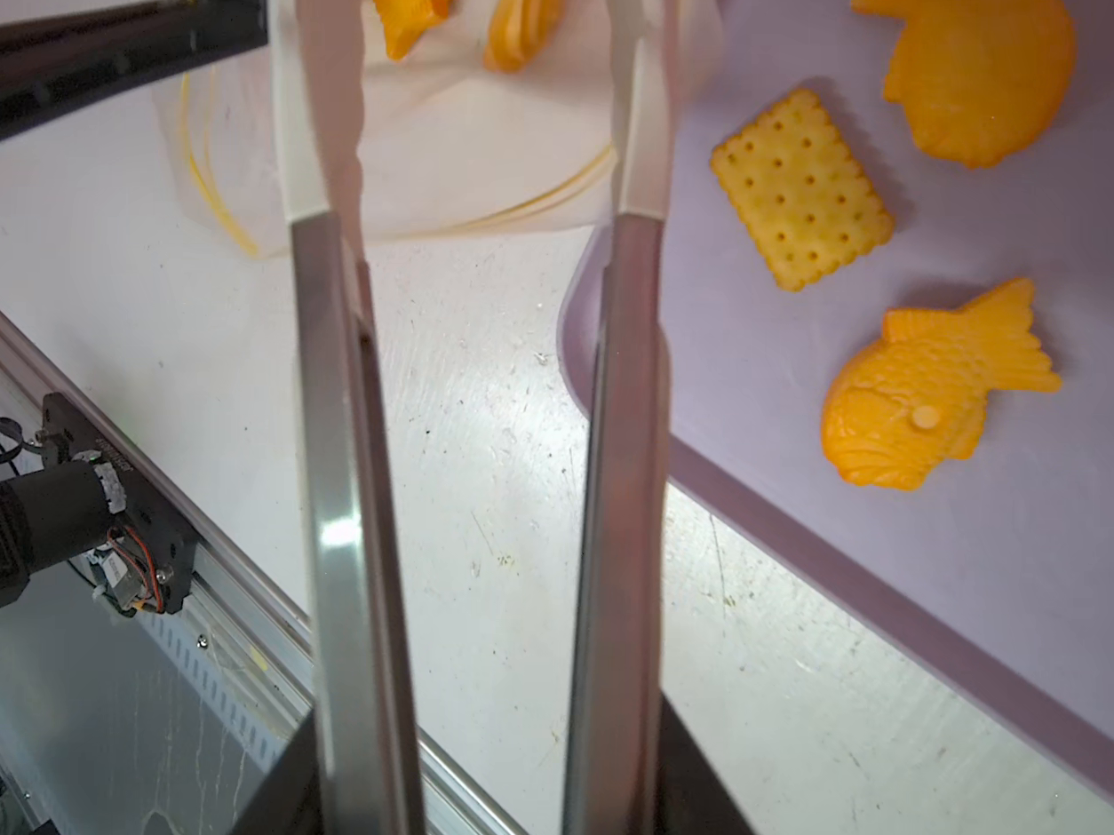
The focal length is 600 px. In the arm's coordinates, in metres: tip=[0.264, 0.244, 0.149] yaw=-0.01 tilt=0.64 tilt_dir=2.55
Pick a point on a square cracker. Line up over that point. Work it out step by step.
Square cracker: pixel (801, 187)
Where the gripper would land: (708, 458)
Offset right in the image ≈ 0.026 m
Offset up in the image ≈ 0.085 m
Image right, in the arm's axes = (cos(yaw), sin(yaw)) = (cos(-0.01), sin(-0.01)) = (1.000, -0.010)
Image up, in the arm's axes = (-sin(yaw), cos(yaw)) = (0.010, 1.000)
Move = offset right × image right + offset up × image up = 0.026 × (1.000, -0.010) + 0.085 × (0.010, 1.000) = (0.027, 0.085) m
Target = tip + move = (0.264, 0.244) + (0.027, 0.085) = (0.291, 0.329) m
Distance to move = √(0.027² + 0.085²) = 0.089 m
Lined up before moving (within 0.02 m)? 0.089 ≥ 0.02, so no
